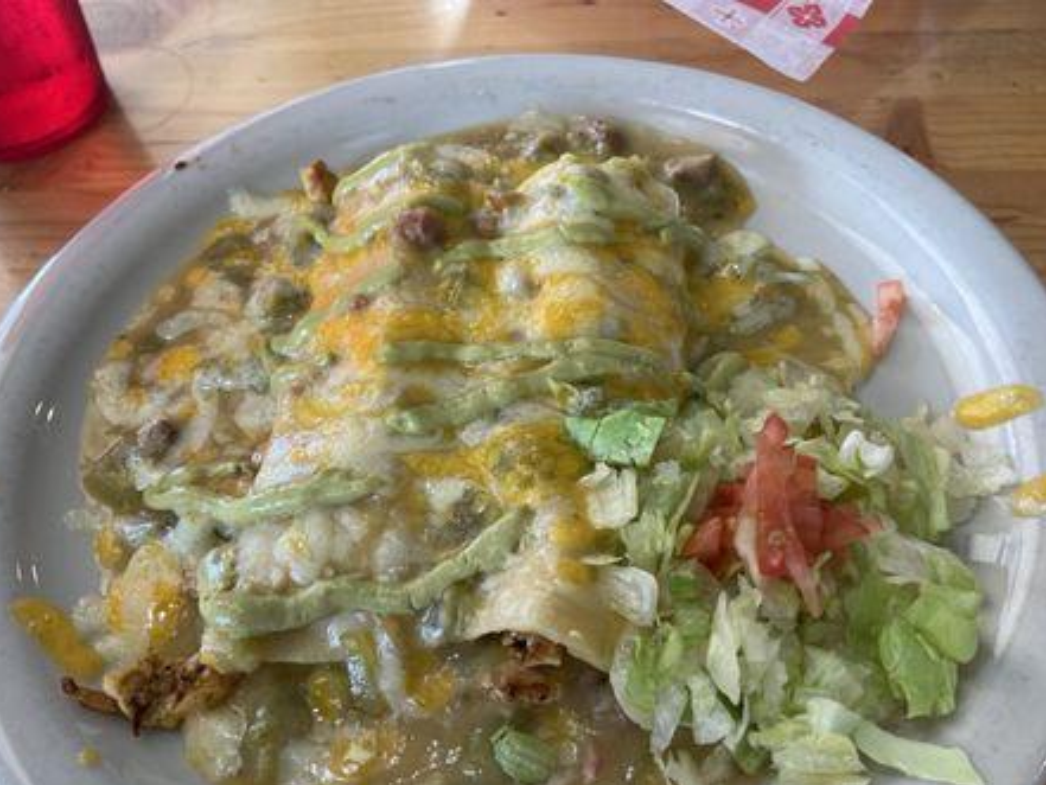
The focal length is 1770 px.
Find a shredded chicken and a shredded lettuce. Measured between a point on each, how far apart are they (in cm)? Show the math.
Shredded chicken: pixel (169, 691), depth ≈ 42.4 cm
Shredded lettuce: pixel (762, 627), depth ≈ 41.0 cm
Difference across the image ≈ 14.1 cm
Depth difference = 42.4 - 41.0 = 1.4 cm
Straight-line distance = √(difference across the image² + depth difference²) = √(14.1² + 1.4²) = 14.2 cm
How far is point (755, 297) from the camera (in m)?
0.491
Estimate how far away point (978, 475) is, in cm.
43.8
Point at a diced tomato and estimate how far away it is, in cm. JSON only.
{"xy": [776, 518], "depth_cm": 41.0}
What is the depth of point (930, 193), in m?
0.492
